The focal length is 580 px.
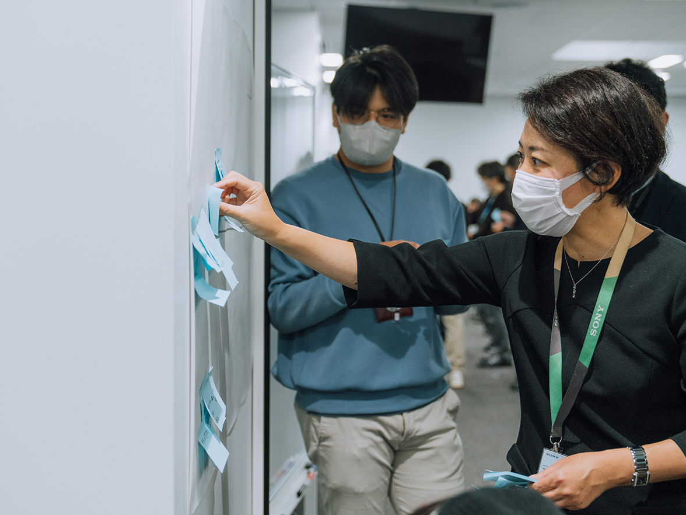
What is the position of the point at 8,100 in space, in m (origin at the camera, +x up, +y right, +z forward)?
(0.17, -0.36, 0.64)

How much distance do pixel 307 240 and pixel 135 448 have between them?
460mm

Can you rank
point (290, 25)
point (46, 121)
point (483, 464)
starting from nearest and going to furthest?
point (46, 121) → point (483, 464) → point (290, 25)

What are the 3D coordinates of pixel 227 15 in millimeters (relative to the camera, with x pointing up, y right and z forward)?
(374, -179, 913)

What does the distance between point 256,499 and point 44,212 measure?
0.88 m

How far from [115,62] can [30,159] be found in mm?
140

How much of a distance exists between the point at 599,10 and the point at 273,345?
4.43 metres

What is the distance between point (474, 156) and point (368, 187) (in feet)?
27.0

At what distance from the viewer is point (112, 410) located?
66cm

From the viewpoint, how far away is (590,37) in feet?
18.5

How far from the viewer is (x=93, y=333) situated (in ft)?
2.16

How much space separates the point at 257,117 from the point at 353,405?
65 cm

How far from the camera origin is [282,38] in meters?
4.06

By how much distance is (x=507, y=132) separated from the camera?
923 cm

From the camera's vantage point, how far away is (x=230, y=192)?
0.93 metres

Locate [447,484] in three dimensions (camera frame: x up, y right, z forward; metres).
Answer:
(-0.52, 0.24, 1.33)

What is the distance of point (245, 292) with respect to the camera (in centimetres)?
120

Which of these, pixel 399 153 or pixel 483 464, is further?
pixel 399 153

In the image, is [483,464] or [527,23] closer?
[483,464]

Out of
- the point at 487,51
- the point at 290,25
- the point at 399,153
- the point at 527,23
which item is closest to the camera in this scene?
the point at 487,51

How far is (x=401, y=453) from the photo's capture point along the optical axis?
1.34m

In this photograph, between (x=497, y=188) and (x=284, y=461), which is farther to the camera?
(x=497, y=188)

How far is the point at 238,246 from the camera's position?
1106 millimetres
